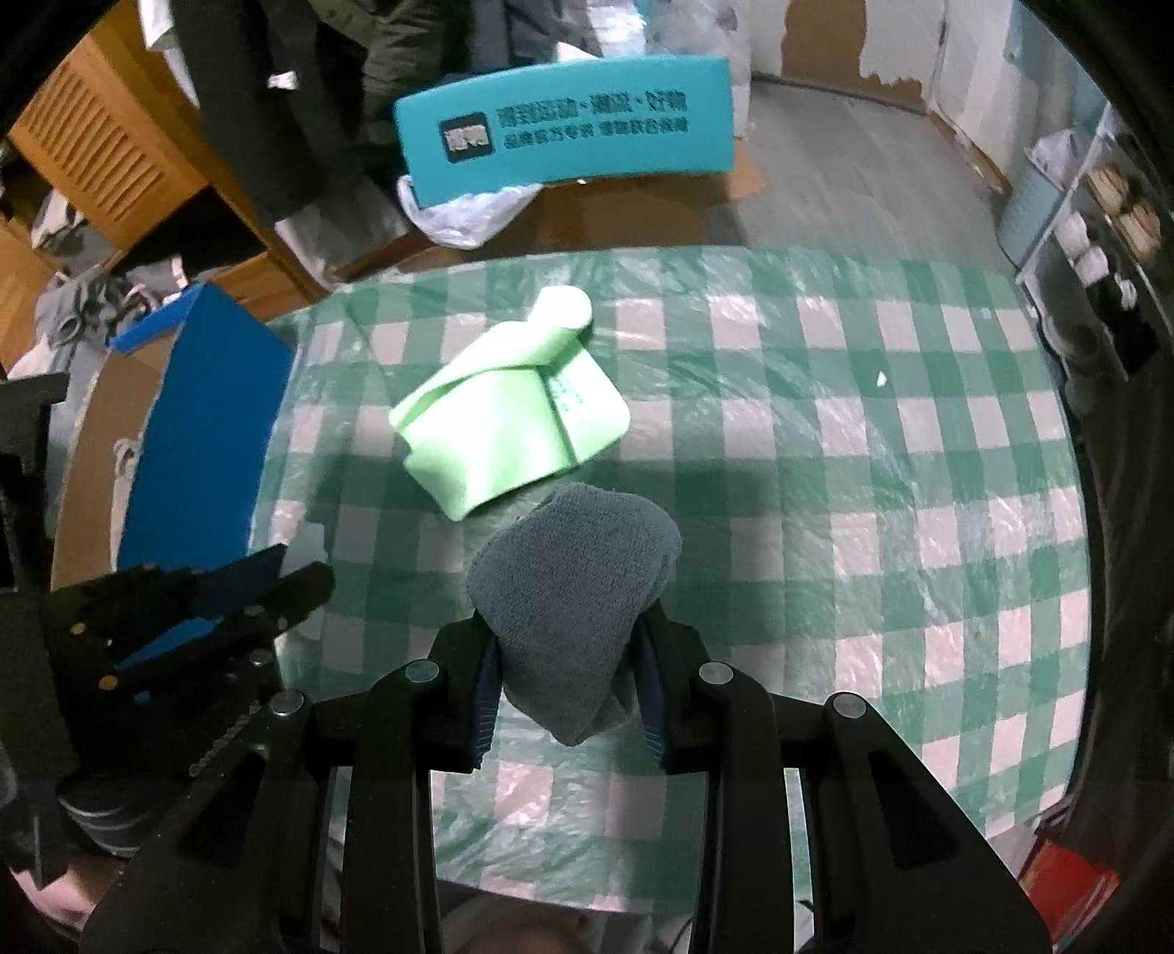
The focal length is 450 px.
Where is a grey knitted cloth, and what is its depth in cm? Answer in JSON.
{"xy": [573, 579], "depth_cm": 9.8}
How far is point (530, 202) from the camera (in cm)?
43.5
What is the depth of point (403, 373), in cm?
28.8
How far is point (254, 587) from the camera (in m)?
0.149
